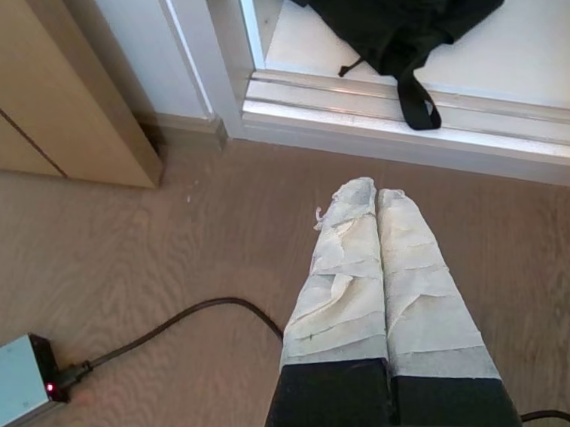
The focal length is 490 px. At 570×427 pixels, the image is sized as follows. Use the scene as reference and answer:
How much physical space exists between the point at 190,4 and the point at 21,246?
1.631 ft

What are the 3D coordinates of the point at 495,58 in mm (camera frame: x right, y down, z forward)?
(364, -269, 815)

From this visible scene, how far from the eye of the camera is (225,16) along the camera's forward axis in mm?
679

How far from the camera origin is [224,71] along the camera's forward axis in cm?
71.6

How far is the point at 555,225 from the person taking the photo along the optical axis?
75.7cm

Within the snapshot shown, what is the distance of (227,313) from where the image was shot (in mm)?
750

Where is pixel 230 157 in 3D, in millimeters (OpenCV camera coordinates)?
(-92, -99, 868)

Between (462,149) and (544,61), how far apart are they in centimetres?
22.5

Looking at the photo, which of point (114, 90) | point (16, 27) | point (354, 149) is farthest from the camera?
point (354, 149)

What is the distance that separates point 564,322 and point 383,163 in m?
0.379

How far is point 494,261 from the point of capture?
2.436 feet

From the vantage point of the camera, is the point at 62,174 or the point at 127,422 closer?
the point at 127,422

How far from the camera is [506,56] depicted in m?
0.814

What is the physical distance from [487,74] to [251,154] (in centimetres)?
42.9

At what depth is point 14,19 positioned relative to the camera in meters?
0.502

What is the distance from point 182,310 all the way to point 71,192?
0.978ft

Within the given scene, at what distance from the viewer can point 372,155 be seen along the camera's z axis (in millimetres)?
840

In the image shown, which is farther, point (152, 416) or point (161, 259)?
point (161, 259)

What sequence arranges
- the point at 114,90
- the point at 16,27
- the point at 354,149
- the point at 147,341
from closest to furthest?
the point at 16,27 → the point at 114,90 → the point at 147,341 → the point at 354,149

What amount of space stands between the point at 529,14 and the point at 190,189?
0.682 meters

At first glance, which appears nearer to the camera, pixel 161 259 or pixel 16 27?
pixel 16 27

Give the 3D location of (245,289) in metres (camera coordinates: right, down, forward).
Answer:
(-0.058, 0.118, 0.762)

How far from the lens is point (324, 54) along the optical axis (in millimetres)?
852
